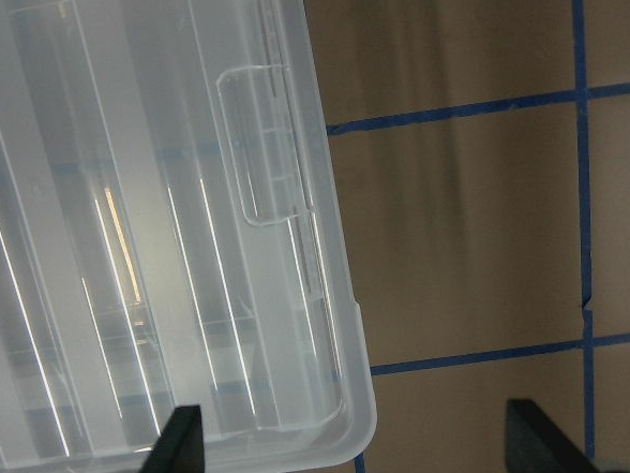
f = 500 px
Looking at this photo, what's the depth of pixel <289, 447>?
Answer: From the viewpoint of this photo, pixel <289, 447> is 34.4 cm away.
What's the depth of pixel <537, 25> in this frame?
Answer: The estimated depth of pixel <537, 25> from the camera is 43.1 cm.
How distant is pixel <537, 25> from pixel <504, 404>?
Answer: The estimated distance from pixel <537, 25> to pixel <504, 404> is 36.2 cm.
